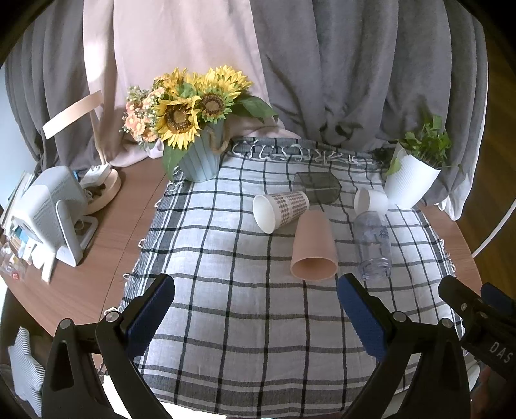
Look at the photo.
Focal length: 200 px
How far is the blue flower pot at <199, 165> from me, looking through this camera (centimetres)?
approx. 43.3 cm
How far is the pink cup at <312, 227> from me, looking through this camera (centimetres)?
approx. 31.3 cm
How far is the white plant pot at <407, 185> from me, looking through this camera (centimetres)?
approx. 38.3 cm
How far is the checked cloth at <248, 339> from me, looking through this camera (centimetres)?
approx. 24.6 cm
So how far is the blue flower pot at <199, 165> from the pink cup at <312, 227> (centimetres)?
approx. 28.6 cm
